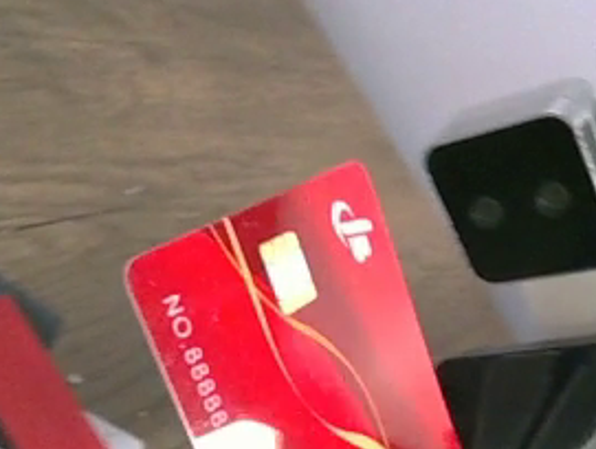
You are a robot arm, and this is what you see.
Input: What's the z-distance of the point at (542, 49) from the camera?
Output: Around 75.0 cm.
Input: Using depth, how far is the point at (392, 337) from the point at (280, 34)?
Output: 61.5 cm
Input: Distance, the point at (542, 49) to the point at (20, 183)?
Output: Roughly 48.7 cm in a straight line.
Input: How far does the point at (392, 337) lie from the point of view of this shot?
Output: Approximately 13.8 cm.
